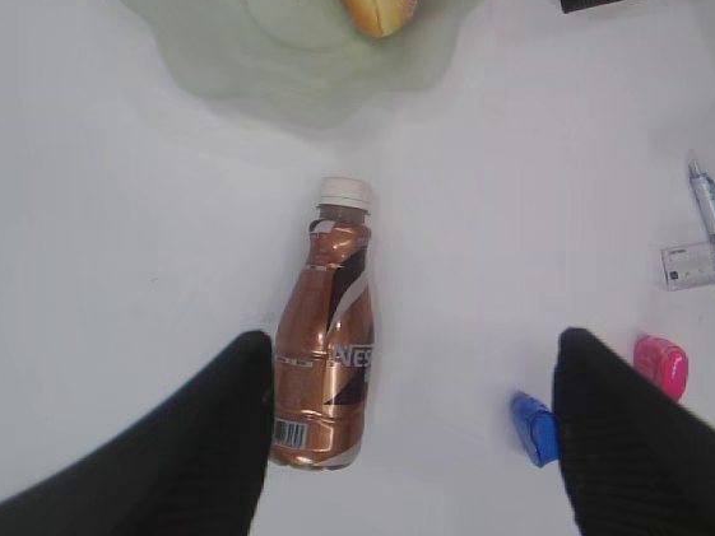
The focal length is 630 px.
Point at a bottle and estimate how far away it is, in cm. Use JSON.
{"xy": [324, 341], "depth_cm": 34.7}
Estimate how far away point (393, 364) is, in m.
0.406
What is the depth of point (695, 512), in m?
0.066
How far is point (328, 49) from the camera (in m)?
0.416
